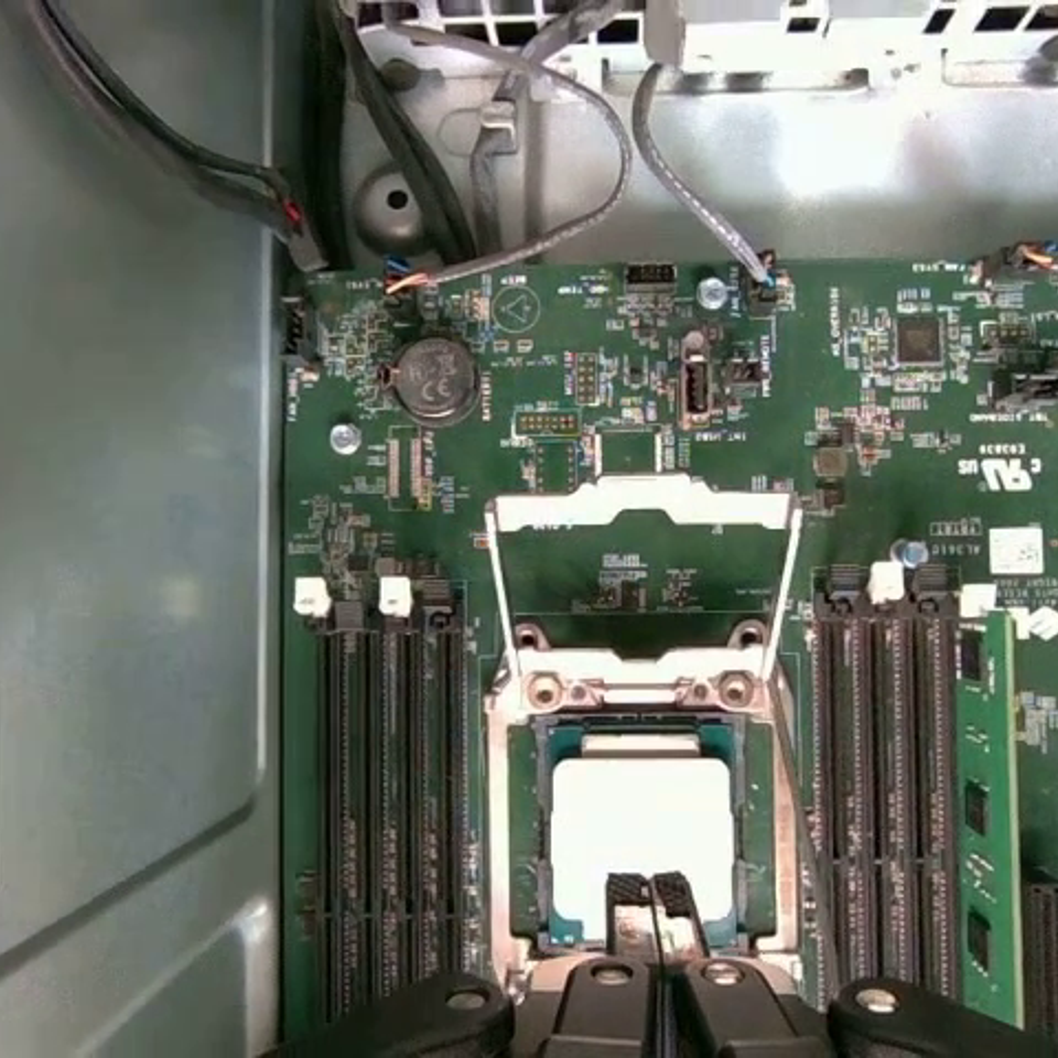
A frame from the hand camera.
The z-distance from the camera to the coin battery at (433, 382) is 8.6 in.
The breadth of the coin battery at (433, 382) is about 0.8 in.
